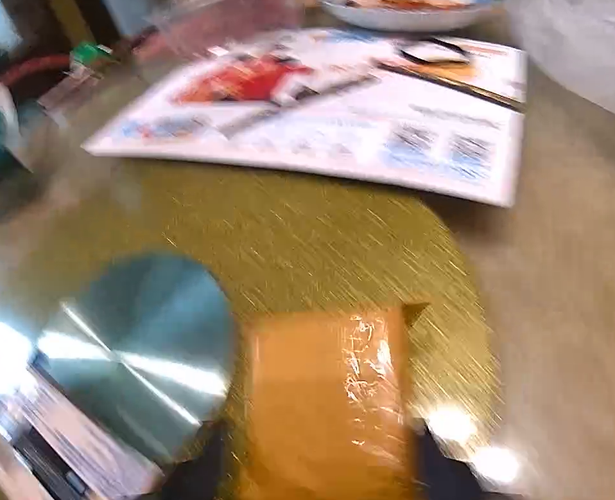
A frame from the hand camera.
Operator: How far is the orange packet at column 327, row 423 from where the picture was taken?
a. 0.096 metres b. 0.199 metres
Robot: a. 0.096 metres
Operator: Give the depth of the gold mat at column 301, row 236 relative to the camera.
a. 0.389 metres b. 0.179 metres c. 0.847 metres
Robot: b. 0.179 metres
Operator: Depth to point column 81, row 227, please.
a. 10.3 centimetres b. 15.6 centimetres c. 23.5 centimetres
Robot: c. 23.5 centimetres
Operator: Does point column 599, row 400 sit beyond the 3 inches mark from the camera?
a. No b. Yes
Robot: b. Yes
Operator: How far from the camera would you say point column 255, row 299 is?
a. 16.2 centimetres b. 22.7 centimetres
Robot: a. 16.2 centimetres
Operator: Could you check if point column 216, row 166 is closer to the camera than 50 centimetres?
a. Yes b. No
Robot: a. Yes
